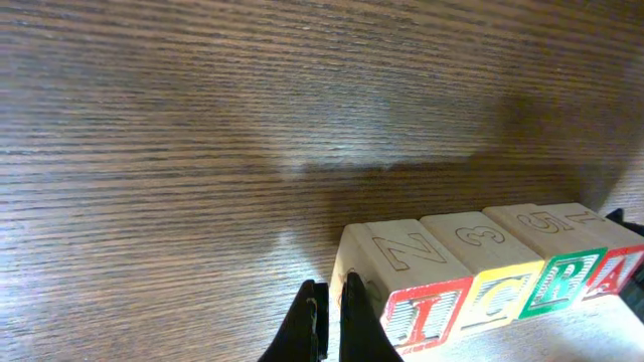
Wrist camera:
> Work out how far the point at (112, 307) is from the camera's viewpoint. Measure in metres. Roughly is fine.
0.09 m
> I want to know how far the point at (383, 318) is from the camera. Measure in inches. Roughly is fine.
3 in
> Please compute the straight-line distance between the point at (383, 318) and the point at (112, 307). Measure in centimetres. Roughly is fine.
8 cm
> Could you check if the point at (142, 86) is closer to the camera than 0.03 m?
no
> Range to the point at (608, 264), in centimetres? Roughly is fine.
12 cm
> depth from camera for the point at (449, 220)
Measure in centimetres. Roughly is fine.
12 cm
